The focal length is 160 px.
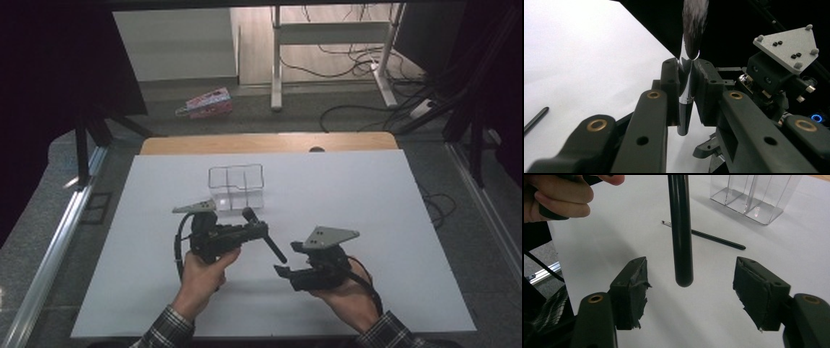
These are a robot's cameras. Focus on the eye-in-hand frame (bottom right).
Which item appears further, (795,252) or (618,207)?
(618,207)

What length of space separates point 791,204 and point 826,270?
0.472 feet

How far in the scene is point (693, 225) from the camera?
0.276m

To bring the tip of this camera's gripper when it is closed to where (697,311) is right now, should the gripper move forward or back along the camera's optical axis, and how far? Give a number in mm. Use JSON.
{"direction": "forward", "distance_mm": 74}

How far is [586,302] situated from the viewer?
6.5 cm

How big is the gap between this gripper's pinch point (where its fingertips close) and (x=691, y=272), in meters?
0.014

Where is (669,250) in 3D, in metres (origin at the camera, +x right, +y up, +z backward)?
(-0.011, 0.016, -0.247)

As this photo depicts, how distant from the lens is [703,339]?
16.8 cm

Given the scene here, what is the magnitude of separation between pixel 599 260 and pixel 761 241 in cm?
25.4

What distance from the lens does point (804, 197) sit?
0.948ft

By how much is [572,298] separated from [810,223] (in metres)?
0.379

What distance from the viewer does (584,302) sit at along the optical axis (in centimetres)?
6.5

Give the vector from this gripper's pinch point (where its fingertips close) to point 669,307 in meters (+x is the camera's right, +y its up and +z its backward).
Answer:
(-0.018, -0.051, -0.080)

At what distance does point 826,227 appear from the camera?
0.793ft

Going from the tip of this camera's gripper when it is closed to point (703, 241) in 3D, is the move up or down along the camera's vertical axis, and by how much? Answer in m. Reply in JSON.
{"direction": "up", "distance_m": 0.038}

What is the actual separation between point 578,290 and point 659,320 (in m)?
0.127

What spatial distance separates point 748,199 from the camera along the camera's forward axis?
0.249m

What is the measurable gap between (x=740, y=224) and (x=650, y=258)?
163 millimetres

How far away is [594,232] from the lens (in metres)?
0.292

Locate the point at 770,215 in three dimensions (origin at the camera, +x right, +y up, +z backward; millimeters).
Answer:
(144, 70, -239)

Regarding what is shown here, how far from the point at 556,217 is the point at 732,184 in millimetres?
250

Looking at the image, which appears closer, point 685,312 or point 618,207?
point 685,312

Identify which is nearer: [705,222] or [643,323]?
[643,323]

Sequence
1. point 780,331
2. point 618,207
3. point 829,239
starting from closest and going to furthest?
point 780,331, point 829,239, point 618,207

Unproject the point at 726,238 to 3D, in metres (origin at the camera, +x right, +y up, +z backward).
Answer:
(0.079, 0.036, -0.250)

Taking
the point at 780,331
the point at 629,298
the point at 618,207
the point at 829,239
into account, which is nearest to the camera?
the point at 629,298

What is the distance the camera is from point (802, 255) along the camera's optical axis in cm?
21.7
